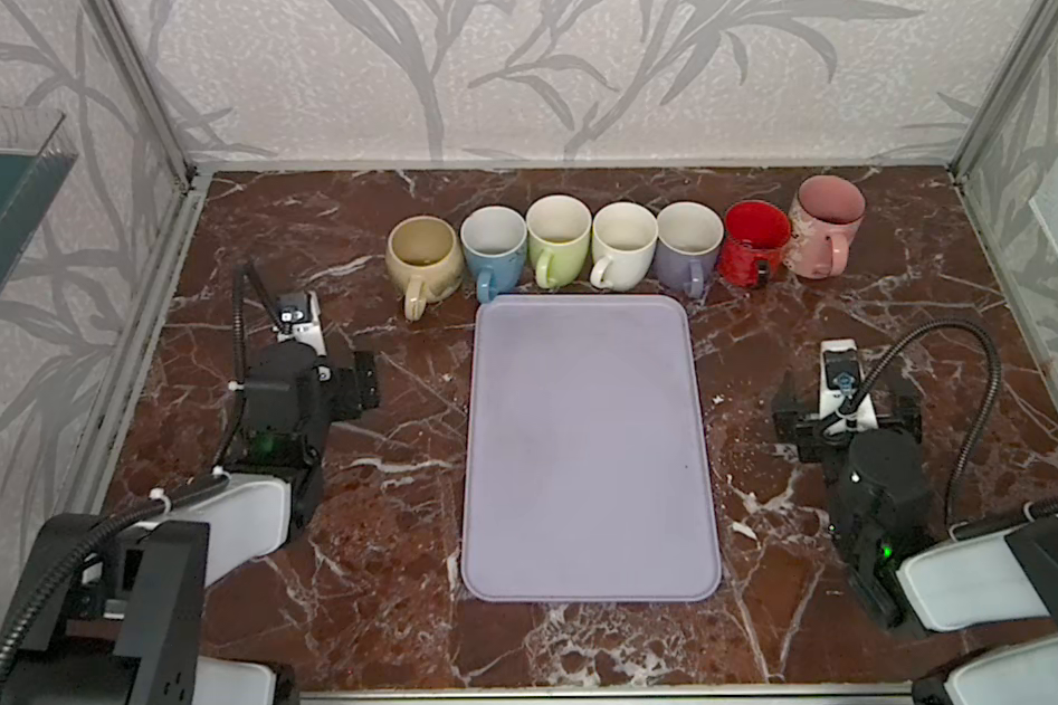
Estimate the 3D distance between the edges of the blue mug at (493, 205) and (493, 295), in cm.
12.1
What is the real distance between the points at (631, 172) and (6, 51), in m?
0.807
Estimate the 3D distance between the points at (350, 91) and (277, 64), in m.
0.104
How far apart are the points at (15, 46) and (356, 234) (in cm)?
45.8
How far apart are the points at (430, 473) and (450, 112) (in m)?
0.534
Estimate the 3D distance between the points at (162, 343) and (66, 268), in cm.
14.4
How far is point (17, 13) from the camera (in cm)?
90.3
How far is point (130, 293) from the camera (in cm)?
114.9
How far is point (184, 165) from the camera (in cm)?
125.4
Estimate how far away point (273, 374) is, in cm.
71.2
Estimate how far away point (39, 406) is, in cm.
93.7
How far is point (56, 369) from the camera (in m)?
0.977
